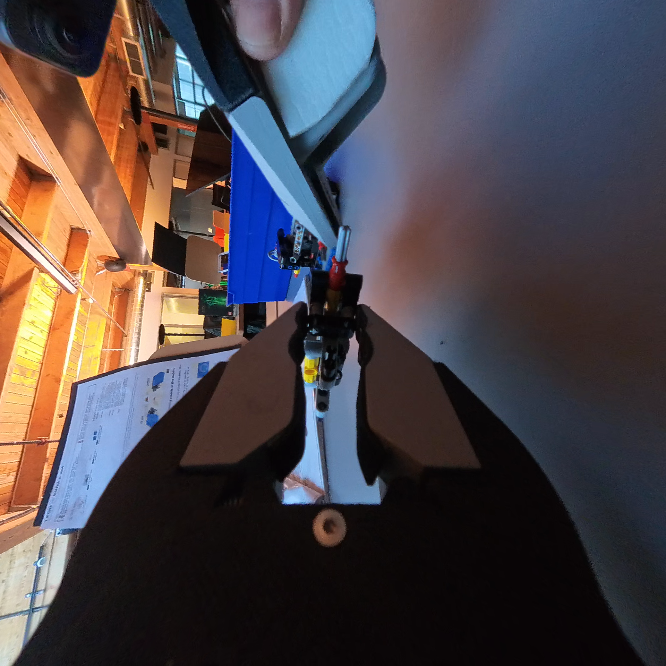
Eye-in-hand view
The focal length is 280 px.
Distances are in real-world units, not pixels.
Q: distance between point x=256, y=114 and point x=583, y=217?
11.5 cm.
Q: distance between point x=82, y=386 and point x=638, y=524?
86.5 cm.
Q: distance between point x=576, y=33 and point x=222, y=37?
11.5 cm.
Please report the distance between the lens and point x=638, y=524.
7.4 cm.
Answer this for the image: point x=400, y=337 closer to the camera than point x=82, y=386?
Yep.
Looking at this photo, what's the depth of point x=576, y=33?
9.1 cm.
